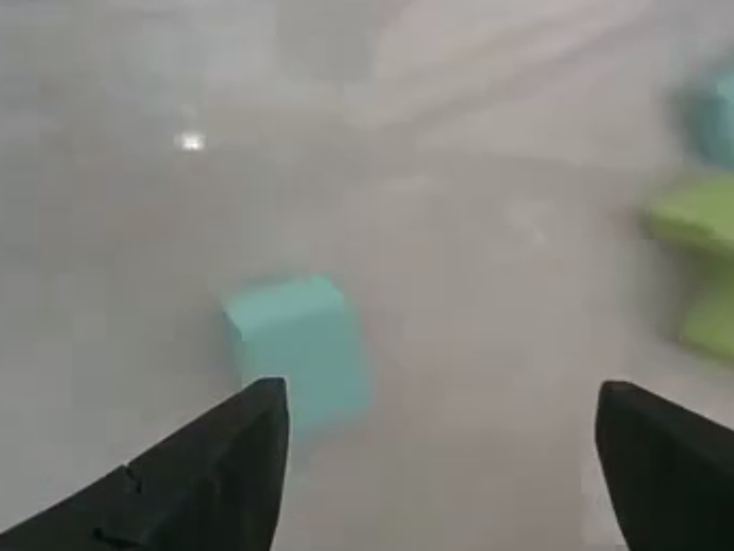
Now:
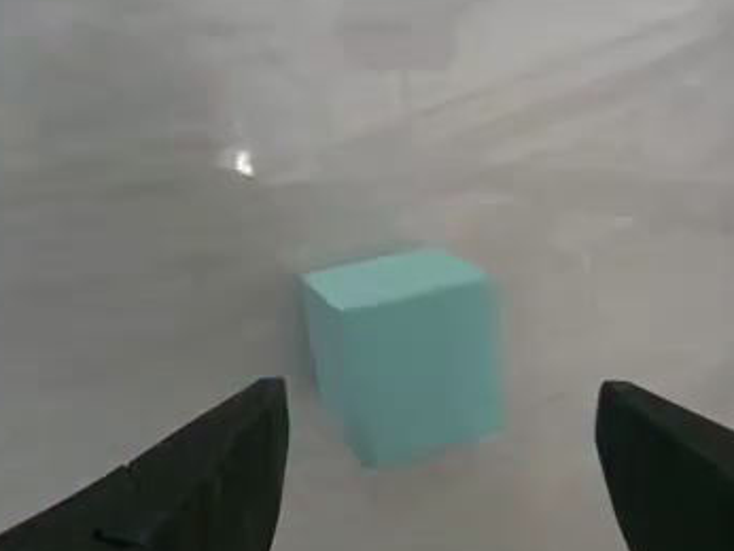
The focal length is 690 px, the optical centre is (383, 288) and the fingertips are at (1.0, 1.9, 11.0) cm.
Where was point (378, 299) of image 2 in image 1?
[275, 318]
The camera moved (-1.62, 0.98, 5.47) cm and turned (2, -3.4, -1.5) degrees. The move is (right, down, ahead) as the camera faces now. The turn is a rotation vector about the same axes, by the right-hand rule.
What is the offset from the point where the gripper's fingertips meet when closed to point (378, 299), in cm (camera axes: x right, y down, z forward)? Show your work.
In image 1: (275, 318)
Lens distortion: small
Without the rotation = (275, 318) rotated by (-2, 3.4, 1.5) degrees = (315, 340)
Parallax in x = 315 - 378 = -63 px
Pixels from centre = 315 - 383 = -68 px
Depth = (focal length × move right - pixels from centre × move ahead) / parallax = (690 × (-1.62) - (-68) × 5.47) / (-63) = (-1117.8 - (-371.96)) / (-63) = -745.84 / (-63) = 11.8 cm
Right of the camera = (x - centre x) × depth / focal length = (378 - 383) × 11.8 / 690 = -0.1 cm
Down from the camera = (y - centre y) × depth / focal length = (299 - 288) × 11.8 / 690 = 0.2 cm
From the fingertips = (right, down, depth) - fingertips = (-0.1, 0.2, 11.8) - (1.0, 1.9, 11.0) = (-1.1, -1.7, 0.8) cm
Would closing now pinch that exact spot? maybe
